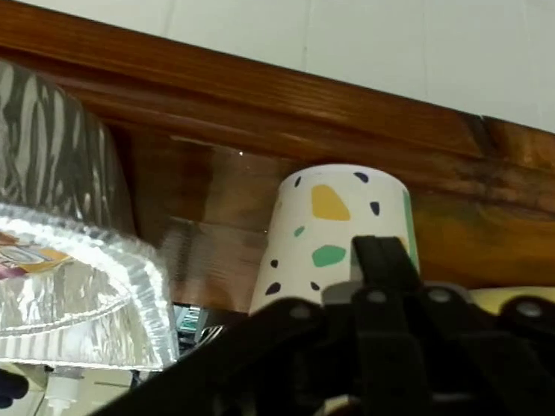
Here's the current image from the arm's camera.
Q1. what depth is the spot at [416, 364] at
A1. That's 9.6 cm.

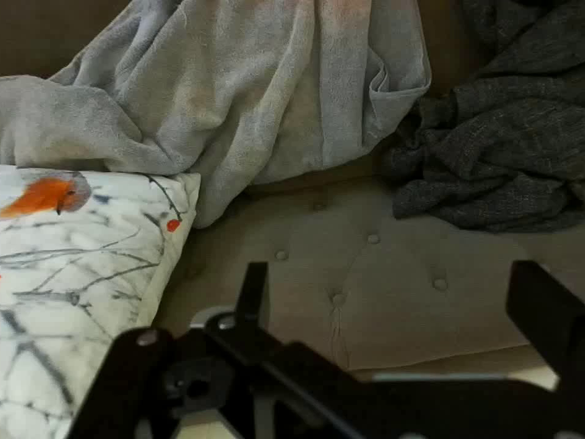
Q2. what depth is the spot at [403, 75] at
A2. That's 66.7 cm.

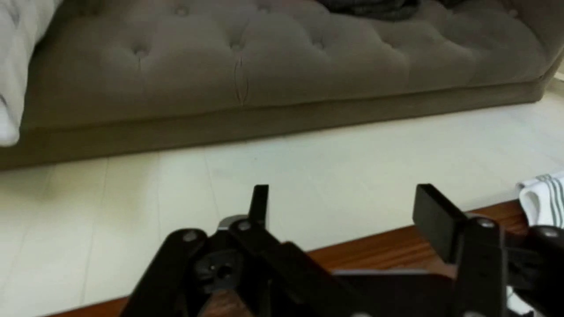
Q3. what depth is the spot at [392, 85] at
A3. That's 61.0 cm.

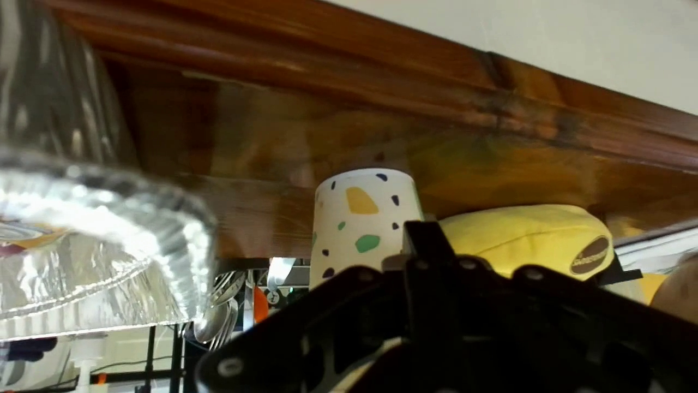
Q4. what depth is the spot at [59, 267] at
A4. That's 23.2 cm.

